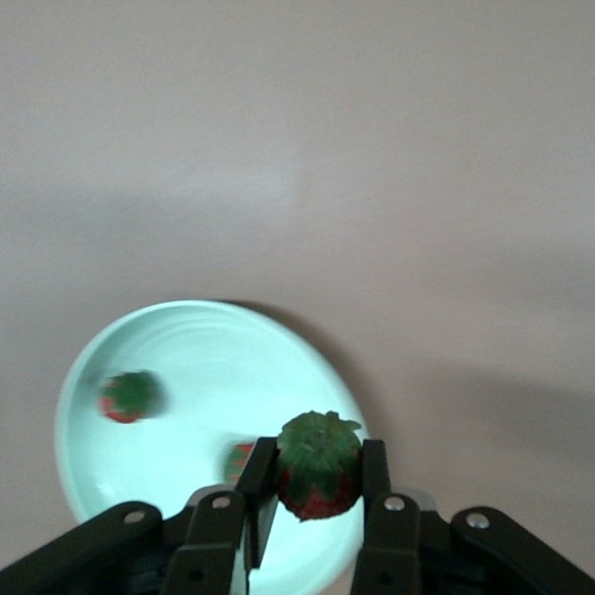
For my lab report, what is the width of the strawberry at x=319, y=459?
[1] 4.7 cm
[2] 2.5 cm
[3] 8.8 cm
[4] 16.4 cm
Answer: 2
Camera-to-strawberry at x=319, y=459 range?
[1] 14.0 cm
[2] 23.2 cm
Answer: 1
